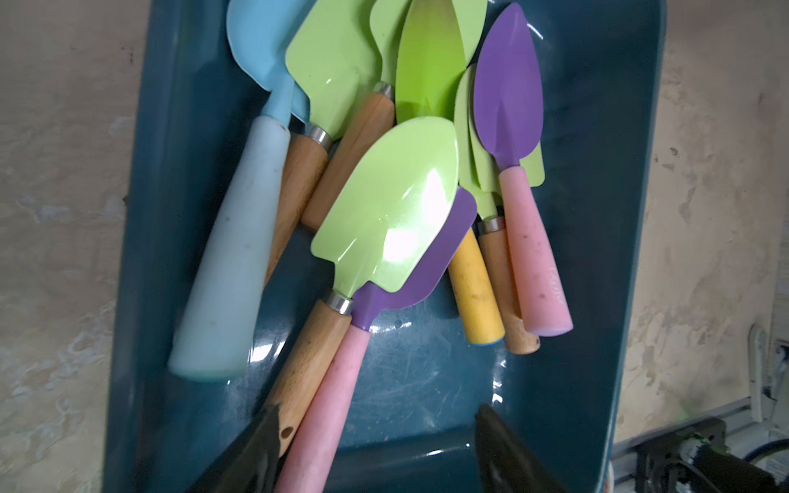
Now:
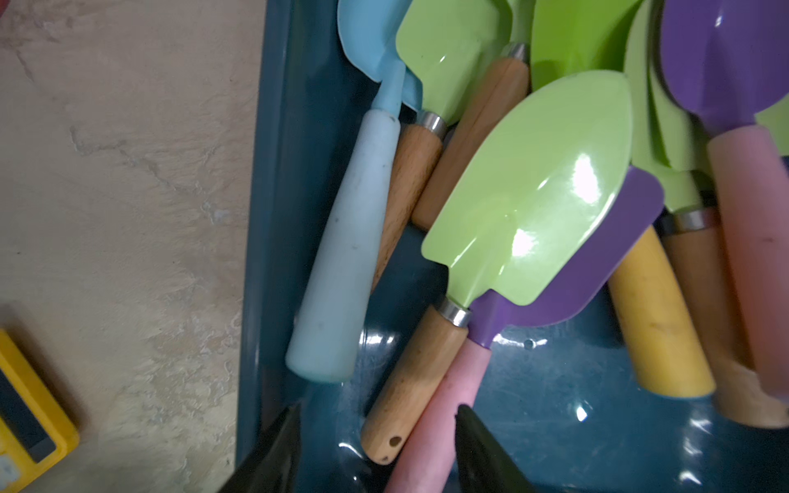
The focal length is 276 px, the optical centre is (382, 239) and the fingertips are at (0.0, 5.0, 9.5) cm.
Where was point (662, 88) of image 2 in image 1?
[475, 135]
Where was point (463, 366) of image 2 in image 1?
[348, 349]
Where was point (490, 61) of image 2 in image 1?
[366, 93]
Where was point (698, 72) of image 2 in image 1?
[494, 126]
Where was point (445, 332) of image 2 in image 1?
[332, 321]
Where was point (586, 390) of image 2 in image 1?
[437, 353]
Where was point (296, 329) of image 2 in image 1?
[181, 332]
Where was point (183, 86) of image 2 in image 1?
out of view
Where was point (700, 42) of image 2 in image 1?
[494, 107]
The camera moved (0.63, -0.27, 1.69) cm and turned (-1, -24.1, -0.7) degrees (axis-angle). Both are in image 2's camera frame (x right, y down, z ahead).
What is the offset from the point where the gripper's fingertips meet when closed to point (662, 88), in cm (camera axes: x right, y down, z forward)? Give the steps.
In image 1: (475, 135)
Lens distortion: small, but non-square pixels can throw off triangulation
Depth by eye ≈ 12.1 cm
Right of the camera ≈ 12.4 cm
Down from the camera ≈ -6.2 cm
From the fingertips = (right, down, depth) - fingertips = (12.4, -6.2, 12.1) - (0.0, 5.0, 9.5) = (12.4, -11.2, 2.6) cm
Would closing now pinch that exact spot? no
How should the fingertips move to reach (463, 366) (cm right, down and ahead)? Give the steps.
In image 1: (348, 349)
Lens distortion: small
Without the rotation = (348, 349) rotated by (1, 24.1, 0.7) degrees = (465, 348)
Disparity in y = 348 - 366 = -18 px
Pixels from centre = 348 - 239 = 109 px
Depth = (focal length × move down - pixels from centre × move ahead) / disparity = (276 × (-0.27) - 109 × 1.69) / (-18) = (-74.52 - 184.21) / (-18) = -258.73 / (-18) = 14.4 cm
Right of the camera ≈ 4.2 cm
Down from the camera ≈ 6.2 cm
From the fingertips = (right, down, depth) - fingertips = (4.2, 6.2, 14.4) - (0.0, 5.0, 9.5) = (4.2, 1.2, 4.9) cm
Would closing now pinch that exact spot? no
